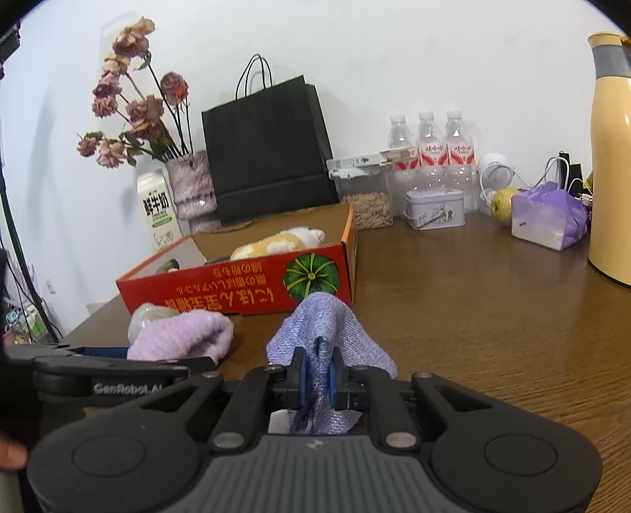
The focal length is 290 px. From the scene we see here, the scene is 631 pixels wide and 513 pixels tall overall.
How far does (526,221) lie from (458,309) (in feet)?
0.780

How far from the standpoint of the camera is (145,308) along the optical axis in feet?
0.871

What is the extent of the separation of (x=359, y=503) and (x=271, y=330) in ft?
0.865

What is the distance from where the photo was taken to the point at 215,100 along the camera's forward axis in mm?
594

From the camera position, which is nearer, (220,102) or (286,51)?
(286,51)

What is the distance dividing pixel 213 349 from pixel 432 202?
0.430 meters

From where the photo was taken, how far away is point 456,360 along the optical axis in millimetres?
201

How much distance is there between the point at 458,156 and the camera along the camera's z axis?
502 mm

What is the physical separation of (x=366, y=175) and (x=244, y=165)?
0.813 feet

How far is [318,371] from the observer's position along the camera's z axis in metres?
0.117

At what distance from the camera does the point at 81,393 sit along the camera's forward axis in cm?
11.0

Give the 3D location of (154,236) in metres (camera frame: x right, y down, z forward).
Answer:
(-0.378, -0.113, 0.605)

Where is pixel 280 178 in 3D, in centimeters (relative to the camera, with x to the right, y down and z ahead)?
(-6.9, -20.8, 54.7)

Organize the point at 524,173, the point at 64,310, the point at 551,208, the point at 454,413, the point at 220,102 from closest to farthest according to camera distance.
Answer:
the point at 454,413 < the point at 551,208 < the point at 524,173 < the point at 220,102 < the point at 64,310

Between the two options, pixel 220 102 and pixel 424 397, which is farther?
pixel 220 102

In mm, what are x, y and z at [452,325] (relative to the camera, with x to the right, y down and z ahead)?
(121, 36, 240)

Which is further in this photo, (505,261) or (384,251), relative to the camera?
(384,251)

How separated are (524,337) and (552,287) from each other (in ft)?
0.352

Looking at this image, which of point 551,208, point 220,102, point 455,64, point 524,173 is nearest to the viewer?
point 551,208

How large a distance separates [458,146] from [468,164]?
0.042 meters

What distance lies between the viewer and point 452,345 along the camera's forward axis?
21.7 cm

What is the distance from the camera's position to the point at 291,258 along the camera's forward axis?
11.43 inches

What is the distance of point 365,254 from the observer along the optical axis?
0.441 metres
